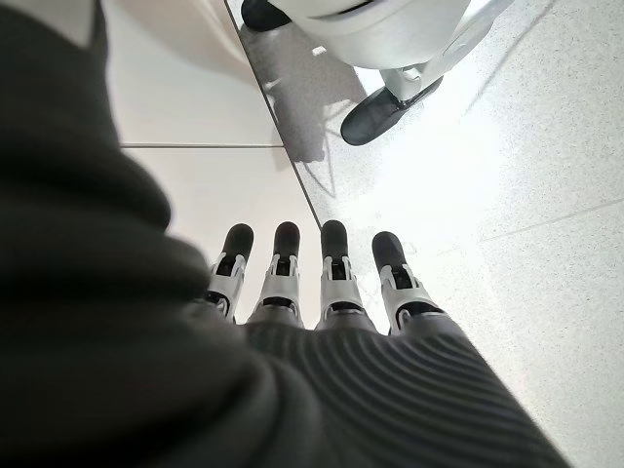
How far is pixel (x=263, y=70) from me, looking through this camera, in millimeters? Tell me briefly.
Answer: About 573 mm.
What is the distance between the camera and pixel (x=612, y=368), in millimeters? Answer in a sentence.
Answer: That's 529 mm.
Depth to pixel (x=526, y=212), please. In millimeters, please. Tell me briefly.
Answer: Depth: 518 mm.
